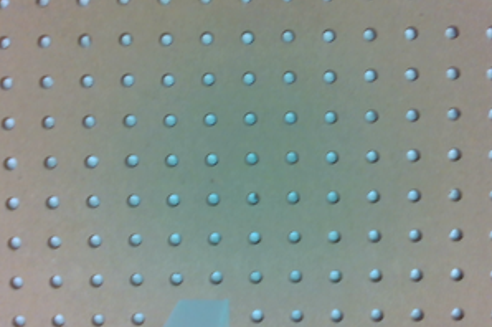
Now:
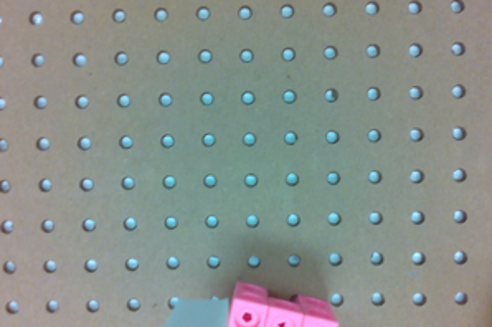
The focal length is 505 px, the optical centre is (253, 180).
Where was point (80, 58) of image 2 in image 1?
[10, 161]
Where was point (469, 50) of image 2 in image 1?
[383, 158]
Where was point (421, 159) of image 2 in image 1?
[339, 260]
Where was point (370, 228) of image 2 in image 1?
[291, 325]
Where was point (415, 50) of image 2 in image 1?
[332, 156]
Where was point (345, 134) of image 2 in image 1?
[267, 235]
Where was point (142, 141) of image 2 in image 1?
[70, 241]
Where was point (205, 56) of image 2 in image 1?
[132, 160]
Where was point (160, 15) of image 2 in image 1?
[89, 121]
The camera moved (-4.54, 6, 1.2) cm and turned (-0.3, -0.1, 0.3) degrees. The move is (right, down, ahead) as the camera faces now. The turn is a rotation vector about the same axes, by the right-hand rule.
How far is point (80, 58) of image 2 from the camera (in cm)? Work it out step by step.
In image 1: (10, 161)
Lens distortion: small
With the camera's turn undone = (10, 161) rotated by (0.3, 0.1, -0.3) degrees = (11, 160)
Shift in y = 160 - 58 = 102 px
Pixels from centre = 160 - 180 = -20 px
Depth = (focal length × move down - pixels from centre × move ahead) / shift = (505 × 6 - (-20) × 1.2) / 102 = (3030 - (-24)) / 102 = 3054 / 102 = 29.9 cm
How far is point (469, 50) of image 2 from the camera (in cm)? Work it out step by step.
In image 1: (383, 158)
Lens distortion: small
With the camera's turn undone = (383, 158) rotated by (0.3, 0.1, -0.3) degrees = (384, 155)
Shift in y = 155 - 50 = 105 px
Pixels from centre = 155 - 180 = -25 px
Depth = (focal length × move down - pixels from centre × move ahead) / shift = (505 × 6 - (-25) × 1.2) / 105 = (3030 - (-30)) / 105 = 3060 / 105 = 29.1 cm
